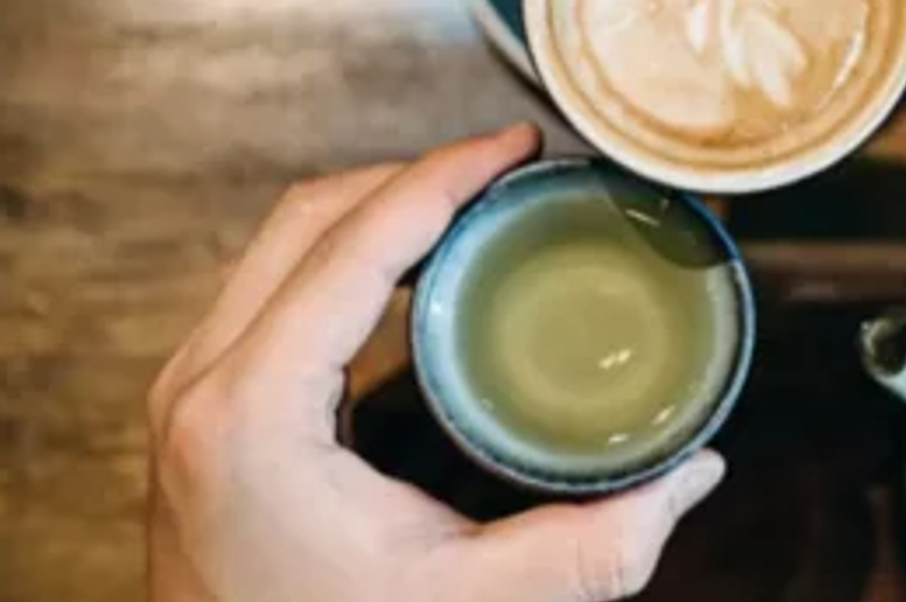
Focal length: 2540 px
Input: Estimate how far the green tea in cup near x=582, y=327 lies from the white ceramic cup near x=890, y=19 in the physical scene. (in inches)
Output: Around 4.3 inches
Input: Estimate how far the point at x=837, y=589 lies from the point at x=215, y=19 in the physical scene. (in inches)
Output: Around 9.4 inches
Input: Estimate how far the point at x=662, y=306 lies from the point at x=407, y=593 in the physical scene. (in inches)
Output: Around 3.7 inches
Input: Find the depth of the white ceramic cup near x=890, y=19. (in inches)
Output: Around 23.2 inches
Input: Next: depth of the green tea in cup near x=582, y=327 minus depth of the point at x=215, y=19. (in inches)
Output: Around -3.8 inches
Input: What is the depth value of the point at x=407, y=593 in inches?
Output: Around 23.0 inches
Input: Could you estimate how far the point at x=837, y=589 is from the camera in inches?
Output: Around 27.1 inches
